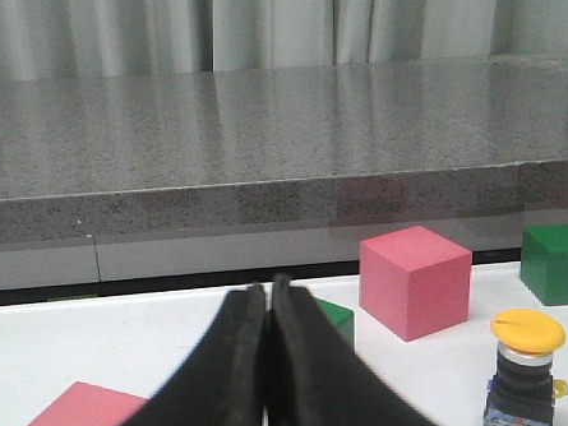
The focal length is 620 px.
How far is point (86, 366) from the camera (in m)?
0.461
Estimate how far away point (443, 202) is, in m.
0.550
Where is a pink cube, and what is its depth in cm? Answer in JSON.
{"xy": [414, 272], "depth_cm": 45.0}
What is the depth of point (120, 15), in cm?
109.4
